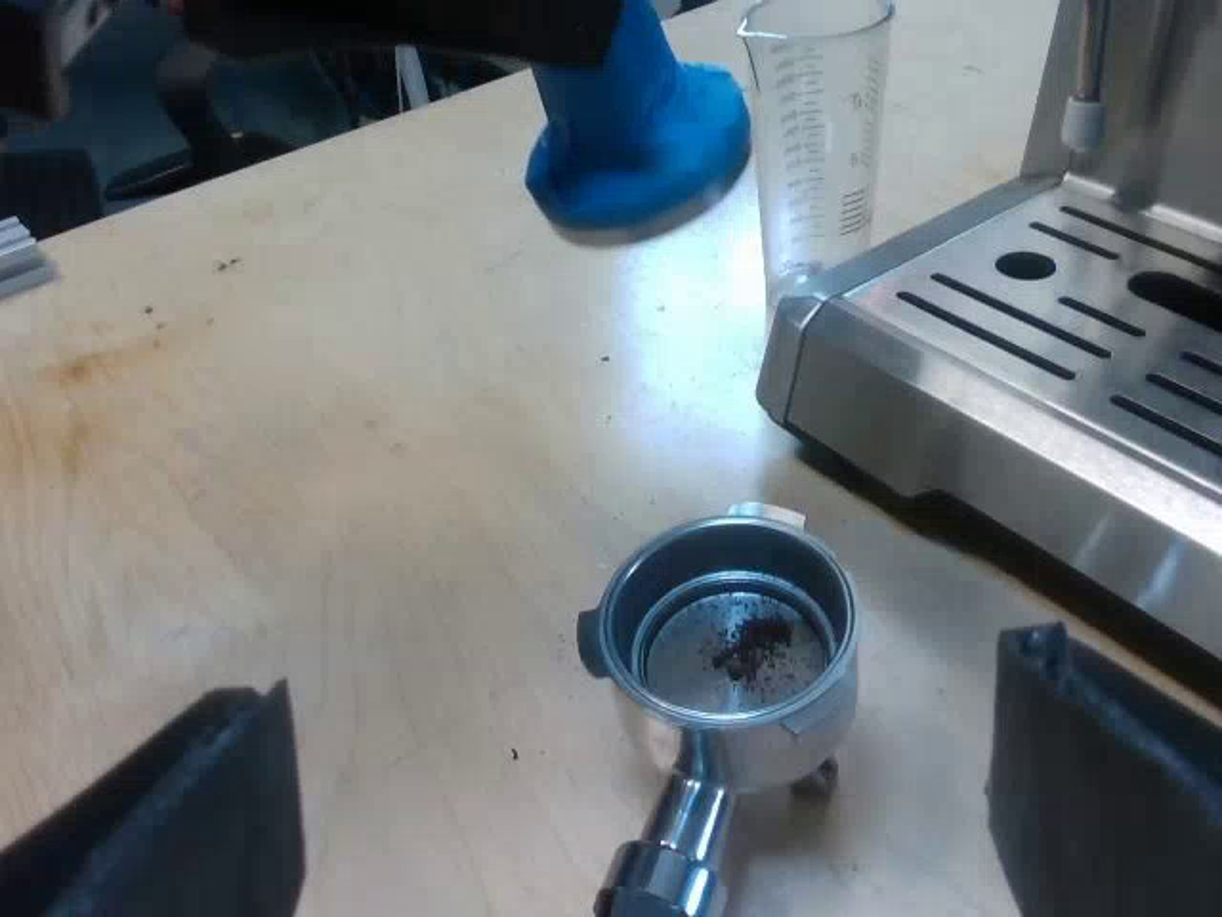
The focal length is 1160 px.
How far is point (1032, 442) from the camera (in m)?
0.316
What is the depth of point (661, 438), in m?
0.421
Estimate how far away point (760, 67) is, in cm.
41.2
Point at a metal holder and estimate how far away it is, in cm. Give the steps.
Location: (722, 629)
Edge pixels: (623, 716), (854, 703)
Apparent size = sqrt((854 - 623)^2 + (716 - 703)^2) = 231 px
Real size: about 5.1 cm
Depth = focal length * real size / apparent size = 1160 * 5.1 / 231 = 25.6 cm
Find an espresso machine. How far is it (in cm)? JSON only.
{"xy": [1016, 358], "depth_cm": 34.0}
